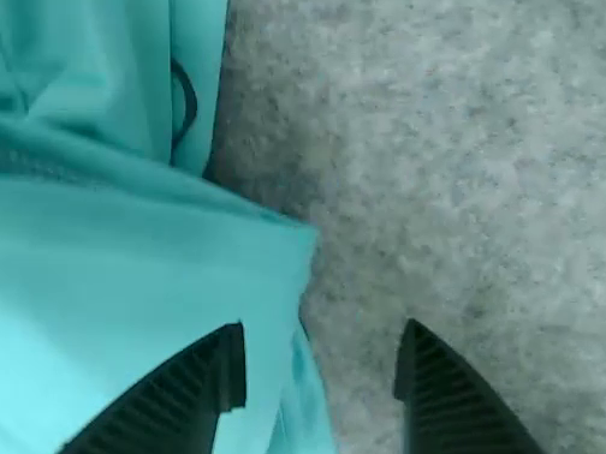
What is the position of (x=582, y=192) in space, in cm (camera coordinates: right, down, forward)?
(7.7, -0.9, 15.7)

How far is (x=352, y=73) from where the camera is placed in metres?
0.14

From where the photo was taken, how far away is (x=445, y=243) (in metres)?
0.16

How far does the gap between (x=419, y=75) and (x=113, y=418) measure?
0.337 ft

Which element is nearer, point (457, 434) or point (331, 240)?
point (457, 434)

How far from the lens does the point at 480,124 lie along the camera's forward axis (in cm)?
14.5

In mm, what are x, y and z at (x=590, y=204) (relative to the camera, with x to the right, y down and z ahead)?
(80, -6, 159)

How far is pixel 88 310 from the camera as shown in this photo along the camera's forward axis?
0.15m

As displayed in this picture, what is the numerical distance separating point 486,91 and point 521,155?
21 millimetres

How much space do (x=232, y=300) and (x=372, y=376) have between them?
0.06 meters

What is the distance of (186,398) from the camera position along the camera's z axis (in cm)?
10.3

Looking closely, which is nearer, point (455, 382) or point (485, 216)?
point (455, 382)

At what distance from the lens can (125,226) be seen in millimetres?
147

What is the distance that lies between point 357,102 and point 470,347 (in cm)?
9.1

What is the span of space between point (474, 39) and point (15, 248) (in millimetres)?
129

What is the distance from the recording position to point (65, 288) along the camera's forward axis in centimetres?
15.0

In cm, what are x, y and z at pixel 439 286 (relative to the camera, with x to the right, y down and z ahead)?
(4.1, 1.8, 16.8)

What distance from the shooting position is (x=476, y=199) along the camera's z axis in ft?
0.51

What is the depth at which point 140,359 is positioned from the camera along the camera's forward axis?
0.16m

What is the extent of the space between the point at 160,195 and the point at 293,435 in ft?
0.33

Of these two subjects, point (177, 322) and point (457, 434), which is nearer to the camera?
point (457, 434)
